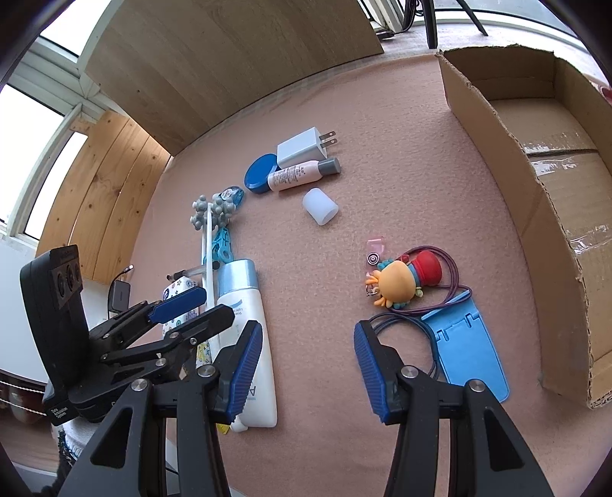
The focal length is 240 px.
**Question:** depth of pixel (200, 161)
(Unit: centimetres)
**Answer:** about 38.3 centimetres

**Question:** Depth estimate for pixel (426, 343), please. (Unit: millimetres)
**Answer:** about 128 millimetres

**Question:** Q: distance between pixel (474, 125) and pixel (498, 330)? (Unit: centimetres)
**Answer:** about 14.5 centimetres

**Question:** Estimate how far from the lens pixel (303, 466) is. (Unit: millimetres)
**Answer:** about 136 millimetres

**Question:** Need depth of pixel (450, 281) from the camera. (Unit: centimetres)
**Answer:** about 13.1 centimetres

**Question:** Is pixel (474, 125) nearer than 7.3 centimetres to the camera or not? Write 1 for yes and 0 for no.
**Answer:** 0

